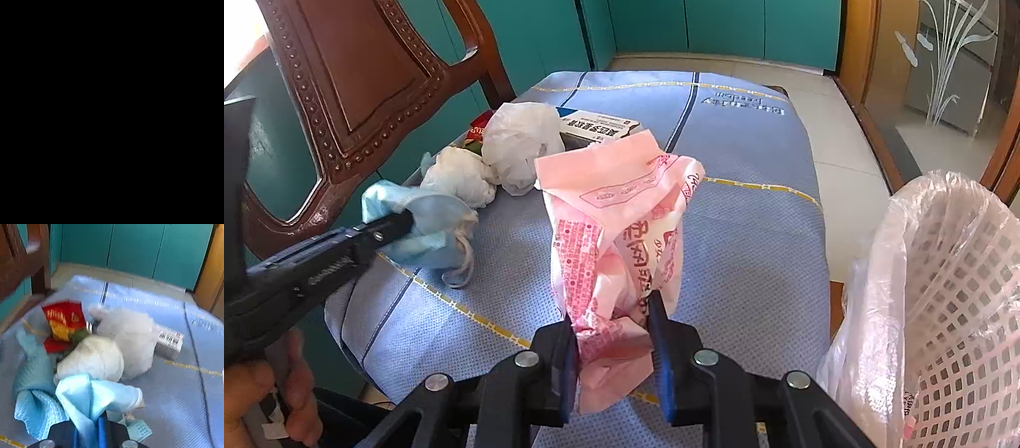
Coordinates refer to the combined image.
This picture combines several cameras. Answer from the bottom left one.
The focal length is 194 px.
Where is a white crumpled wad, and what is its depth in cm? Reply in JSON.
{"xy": [95, 359], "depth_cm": 15.8}
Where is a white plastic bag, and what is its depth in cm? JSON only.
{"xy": [132, 336], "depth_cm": 18.9}
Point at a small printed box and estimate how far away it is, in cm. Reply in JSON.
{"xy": [170, 343], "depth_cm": 24.7}
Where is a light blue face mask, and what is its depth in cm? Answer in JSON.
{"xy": [92, 396], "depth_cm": 10.5}
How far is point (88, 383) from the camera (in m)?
0.104
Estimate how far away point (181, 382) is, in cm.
22.6
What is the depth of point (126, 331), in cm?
19.0
